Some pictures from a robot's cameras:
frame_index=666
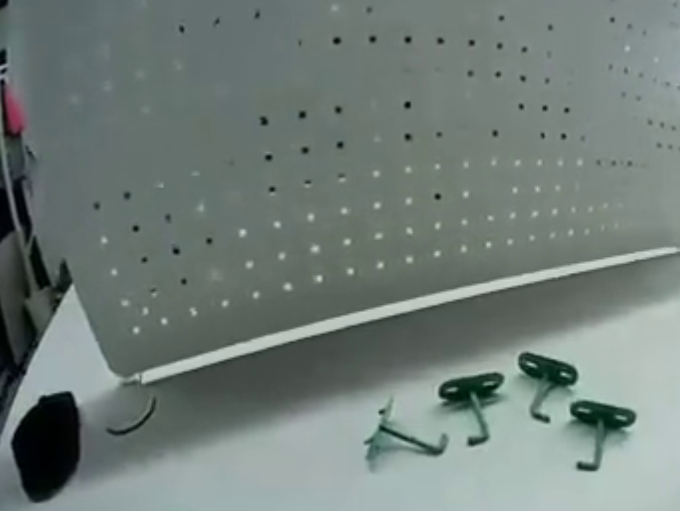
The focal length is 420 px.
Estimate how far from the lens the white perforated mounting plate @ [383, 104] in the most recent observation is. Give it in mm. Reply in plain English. In camera coordinates, the white perforated mounting plate @ [383, 104] in the most recent observation has a depth of 297 mm.
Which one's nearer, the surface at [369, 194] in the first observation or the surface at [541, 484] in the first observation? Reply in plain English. Between the surface at [369, 194] in the first observation and the surface at [541, 484] in the first observation, the one closer to the camera is the surface at [541, 484] in the first observation.
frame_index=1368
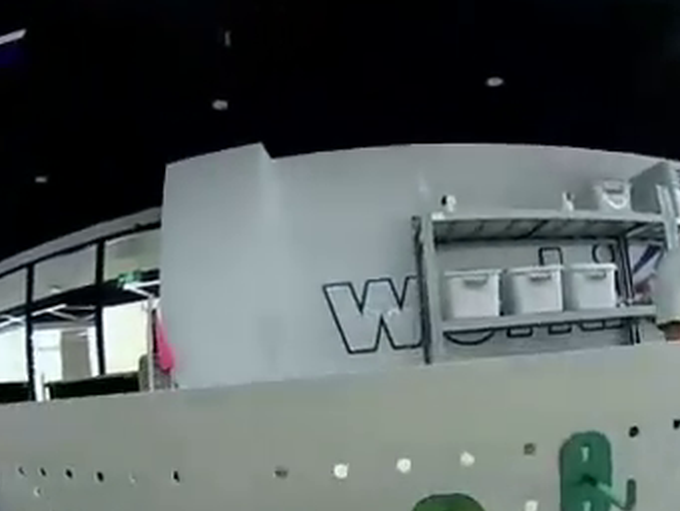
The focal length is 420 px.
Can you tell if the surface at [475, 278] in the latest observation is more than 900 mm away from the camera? yes
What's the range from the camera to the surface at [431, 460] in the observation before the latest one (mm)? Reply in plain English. The camera's distance to the surface at [431, 460] in the observation before the latest one comes out to 218 mm.
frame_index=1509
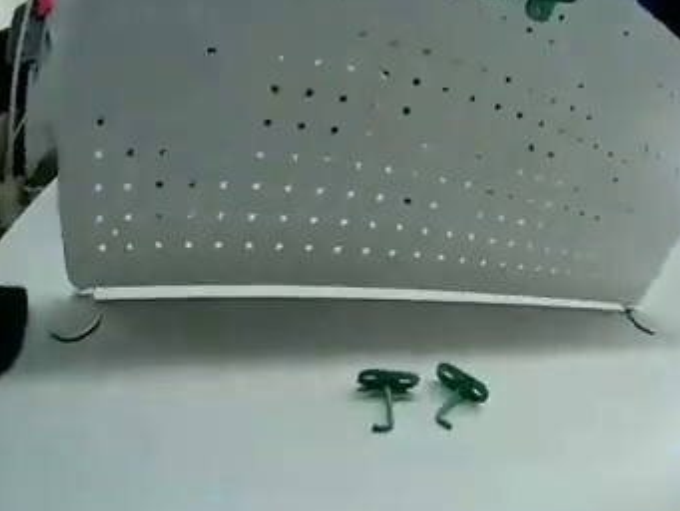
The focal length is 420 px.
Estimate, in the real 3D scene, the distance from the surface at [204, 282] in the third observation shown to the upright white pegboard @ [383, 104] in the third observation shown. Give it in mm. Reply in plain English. From the surface at [204, 282] in the third observation shown to the upright white pegboard @ [383, 104] in the third observation shown it is 204 mm.
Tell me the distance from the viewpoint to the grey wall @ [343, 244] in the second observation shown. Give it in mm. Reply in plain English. In camera coordinates, the grey wall @ [343, 244] in the second observation shown has a depth of 2762 mm.
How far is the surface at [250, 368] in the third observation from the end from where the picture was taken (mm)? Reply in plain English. From where the picture was taken, the surface at [250, 368] in the third observation from the end is about 323 mm away.
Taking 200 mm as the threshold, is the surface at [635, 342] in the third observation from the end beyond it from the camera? yes
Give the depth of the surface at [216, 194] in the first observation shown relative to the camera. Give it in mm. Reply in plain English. From where the picture was taken, the surface at [216, 194] in the first observation shown is about 291 mm away.
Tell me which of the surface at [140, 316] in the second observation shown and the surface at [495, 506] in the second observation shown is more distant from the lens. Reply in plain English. As for the surface at [140, 316] in the second observation shown and the surface at [495, 506] in the second observation shown, the farther away is the surface at [140, 316] in the second observation shown.
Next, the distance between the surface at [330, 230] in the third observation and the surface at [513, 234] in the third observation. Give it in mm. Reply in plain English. Going straight from the surface at [330, 230] in the third observation to the surface at [513, 234] in the third observation covers 187 mm.
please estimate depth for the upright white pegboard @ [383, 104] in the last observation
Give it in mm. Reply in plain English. Measured from the camera, the upright white pegboard @ [383, 104] in the last observation is 315 mm away.
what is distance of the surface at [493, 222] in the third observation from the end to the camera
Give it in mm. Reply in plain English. Measured from the camera, the surface at [493, 222] in the third observation from the end is 360 mm away.
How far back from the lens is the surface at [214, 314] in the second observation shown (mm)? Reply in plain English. The surface at [214, 314] in the second observation shown sits 2634 mm from the camera.
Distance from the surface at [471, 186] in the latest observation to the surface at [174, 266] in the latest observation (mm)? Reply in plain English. The real-world distance between the surface at [174, 266] in the latest observation and the surface at [471, 186] in the latest observation is approximately 266 mm.
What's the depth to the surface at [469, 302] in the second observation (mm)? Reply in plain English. The scene depth at the surface at [469, 302] in the second observation is 2023 mm.
